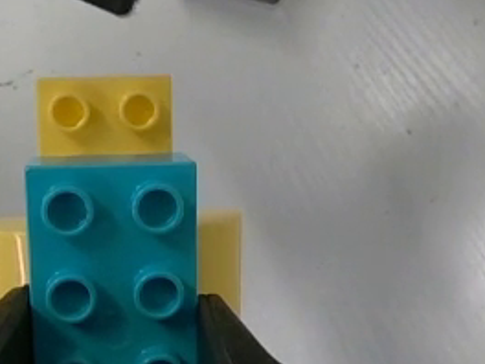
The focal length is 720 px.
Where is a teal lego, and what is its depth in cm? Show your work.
Location: (111, 219)
Edge pixels: (33, 322), (193, 317)
Size in the image = √((193 - 33)² + (322 - 317)²) = 160 px
True size ≈ 2.9 cm
Distance = focal length × true size / size in the image = 720 × 2.9 / 160 = 13.1 cm
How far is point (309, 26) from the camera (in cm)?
37.1
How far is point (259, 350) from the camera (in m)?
0.109
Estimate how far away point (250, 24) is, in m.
0.391
